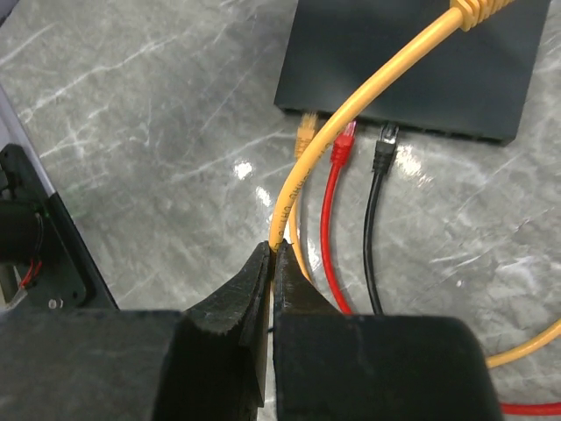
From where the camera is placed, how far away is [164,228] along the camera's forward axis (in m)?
0.311

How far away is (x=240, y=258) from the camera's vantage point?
0.932 feet

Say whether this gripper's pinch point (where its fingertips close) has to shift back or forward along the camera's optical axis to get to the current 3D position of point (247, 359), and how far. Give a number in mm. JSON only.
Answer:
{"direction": "back", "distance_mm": 91}

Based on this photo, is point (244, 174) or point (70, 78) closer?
point (244, 174)

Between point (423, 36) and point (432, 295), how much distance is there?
18.4 centimetres

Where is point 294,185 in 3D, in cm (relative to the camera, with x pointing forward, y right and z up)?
(12.4, 0.3, 0.8)

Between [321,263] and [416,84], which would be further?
[321,263]

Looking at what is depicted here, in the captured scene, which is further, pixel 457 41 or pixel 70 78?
pixel 70 78

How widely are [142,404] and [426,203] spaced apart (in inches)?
9.36

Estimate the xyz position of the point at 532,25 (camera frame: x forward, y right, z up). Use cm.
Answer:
(20.2, 14.5, 10.8)

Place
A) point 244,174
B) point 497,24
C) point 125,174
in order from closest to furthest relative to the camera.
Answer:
point 497,24 < point 244,174 < point 125,174

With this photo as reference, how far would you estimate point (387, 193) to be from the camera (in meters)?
0.248

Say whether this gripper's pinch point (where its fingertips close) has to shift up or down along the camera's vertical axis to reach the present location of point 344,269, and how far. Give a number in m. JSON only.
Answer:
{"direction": "down", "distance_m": 0.027}

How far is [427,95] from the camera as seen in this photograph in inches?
8.66

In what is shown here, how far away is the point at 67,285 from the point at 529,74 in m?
0.407

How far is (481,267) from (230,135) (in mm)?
214

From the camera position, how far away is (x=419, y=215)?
24.0cm

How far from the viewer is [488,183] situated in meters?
0.227

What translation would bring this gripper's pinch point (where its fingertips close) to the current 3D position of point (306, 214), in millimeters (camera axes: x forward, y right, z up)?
(118, 20, 14)

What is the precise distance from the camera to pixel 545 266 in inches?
8.42

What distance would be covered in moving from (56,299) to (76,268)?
3.9cm

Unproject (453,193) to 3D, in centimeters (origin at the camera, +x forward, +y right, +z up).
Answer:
(23.4, 11.3, 1.0)

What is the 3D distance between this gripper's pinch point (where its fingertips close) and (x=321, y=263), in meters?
0.118

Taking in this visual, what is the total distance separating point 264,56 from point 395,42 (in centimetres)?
11.0

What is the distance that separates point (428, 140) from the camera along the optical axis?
9.48 inches

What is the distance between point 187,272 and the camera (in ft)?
0.987

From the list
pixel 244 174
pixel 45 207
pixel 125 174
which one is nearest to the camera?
pixel 244 174
